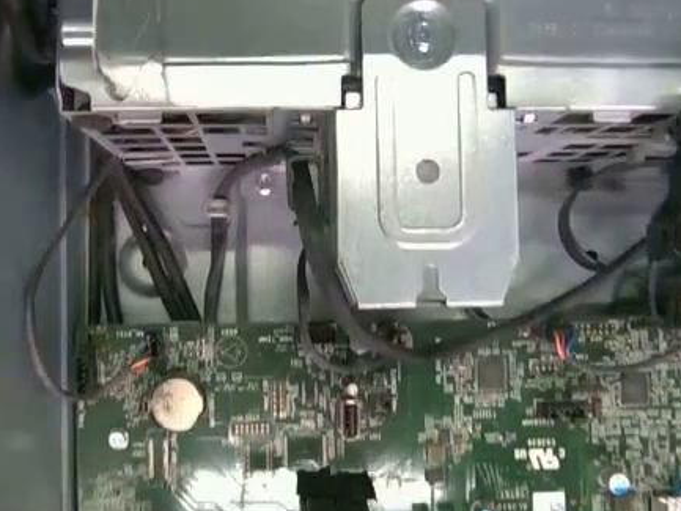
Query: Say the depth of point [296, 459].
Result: 24.3 cm.
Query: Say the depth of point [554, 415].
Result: 25.3 cm.
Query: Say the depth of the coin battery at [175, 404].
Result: 23.3 cm.
